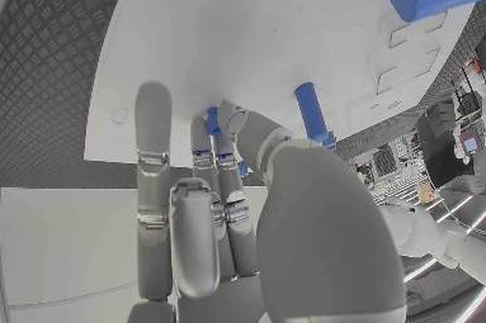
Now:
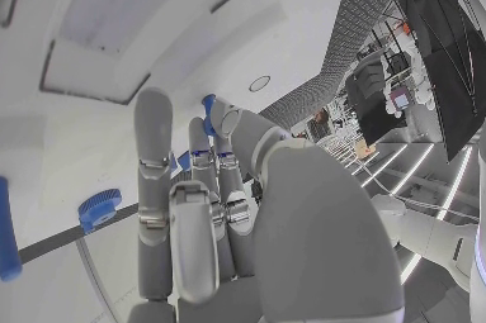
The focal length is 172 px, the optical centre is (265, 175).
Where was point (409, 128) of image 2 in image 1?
[476, 177]
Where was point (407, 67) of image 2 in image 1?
[478, 109]
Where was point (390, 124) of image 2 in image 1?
[457, 170]
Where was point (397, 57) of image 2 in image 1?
[468, 97]
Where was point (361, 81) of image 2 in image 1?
[431, 118]
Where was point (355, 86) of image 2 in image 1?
[426, 123]
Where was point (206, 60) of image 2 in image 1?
[395, 73]
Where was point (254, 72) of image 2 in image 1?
[399, 88]
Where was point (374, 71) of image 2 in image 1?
[446, 109]
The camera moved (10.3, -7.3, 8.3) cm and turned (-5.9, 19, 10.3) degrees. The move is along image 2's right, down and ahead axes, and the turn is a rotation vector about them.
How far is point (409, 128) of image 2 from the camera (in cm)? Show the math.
Match in image 1: (476, 177)
Lens distortion: too large to triangulate
Depth ≈ 261.9 cm
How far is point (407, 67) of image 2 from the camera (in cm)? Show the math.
Match in image 1: (478, 109)
Lens distortion: too large to triangulate
Depth ≈ 140.8 cm
